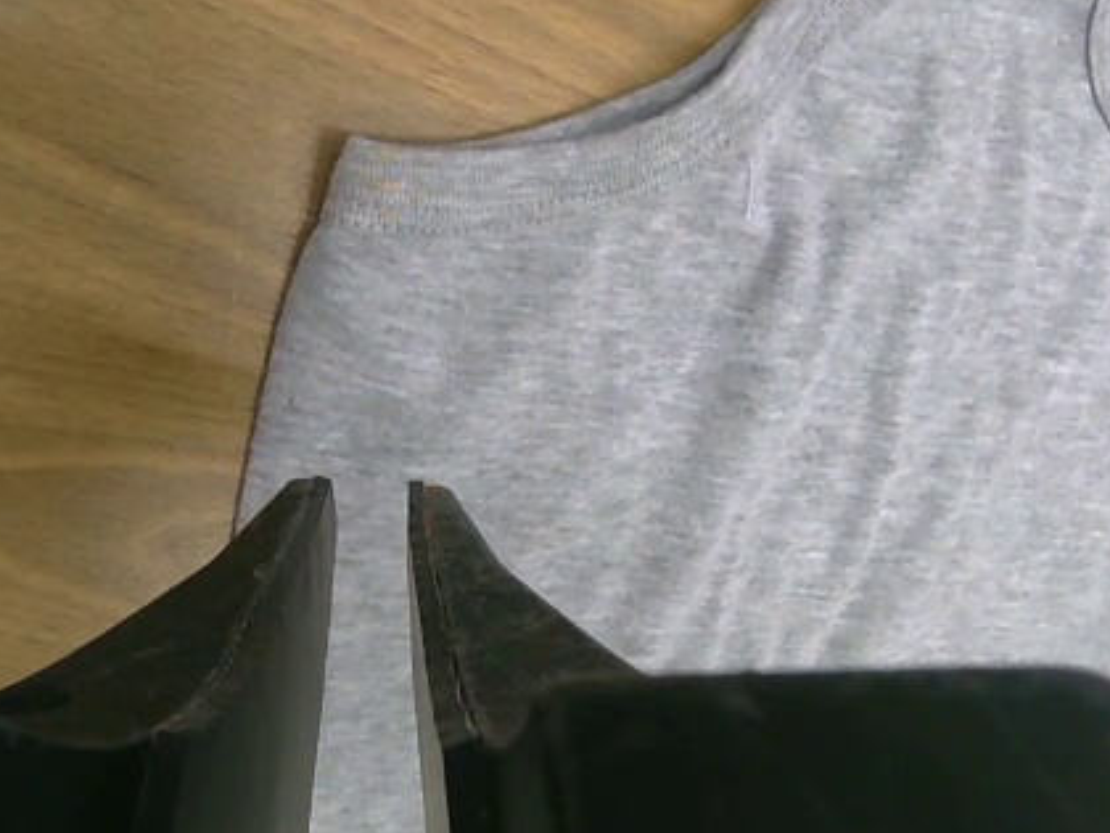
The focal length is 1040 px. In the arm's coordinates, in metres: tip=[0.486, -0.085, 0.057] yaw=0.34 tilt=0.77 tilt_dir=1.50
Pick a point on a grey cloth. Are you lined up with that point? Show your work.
Grey cloth: at (828, 353)
Where the gripper would land if it went straight down: (305, 444)
Gap right in the picture: about 0.112 m
Gap up in the picture: about 0.009 m
Picture right, in the arm's axes = (cos(yaw), sin(yaw)) = (cos(0.34), sin(0.34)) = (0.943, 0.333)
Picture up, in the arm's axes = (-sin(yaw), cos(yaw)) = (-0.333, 0.943)
Move = gap right * picture right + gap up * picture up = 0.112 * (0.943, 0.333) + 0.009 * (-0.333, 0.943) = (0.103, 0.046) m
New position = tip + move = (0.486, -0.085) + (0.103, 0.046) = (0.589, -0.039) m
Length of the move = sqrt(0.103^2 + 0.046^2) = 0.113 m
Lined up (within 0.02 m)? 0.113 >= 0.02, so no
